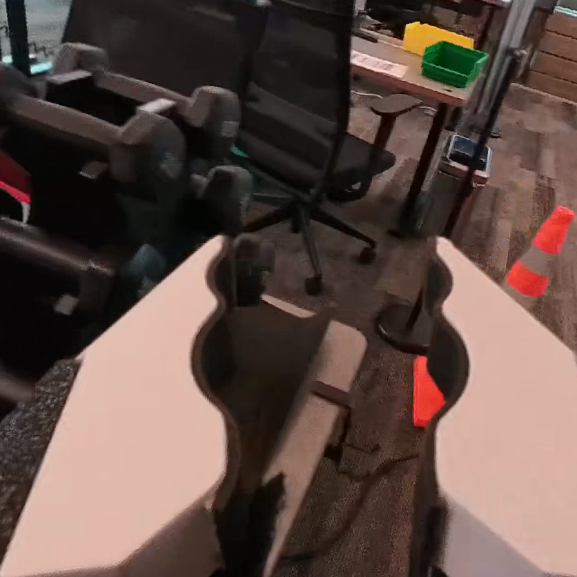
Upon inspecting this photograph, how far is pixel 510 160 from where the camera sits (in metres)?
3.704

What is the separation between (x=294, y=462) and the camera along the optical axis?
20.24 inches

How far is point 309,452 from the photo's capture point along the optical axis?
52.7cm

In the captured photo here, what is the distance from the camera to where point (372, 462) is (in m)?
1.482

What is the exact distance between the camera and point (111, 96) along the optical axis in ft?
1.466

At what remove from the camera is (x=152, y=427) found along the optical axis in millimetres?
82

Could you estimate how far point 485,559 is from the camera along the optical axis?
0.065 m
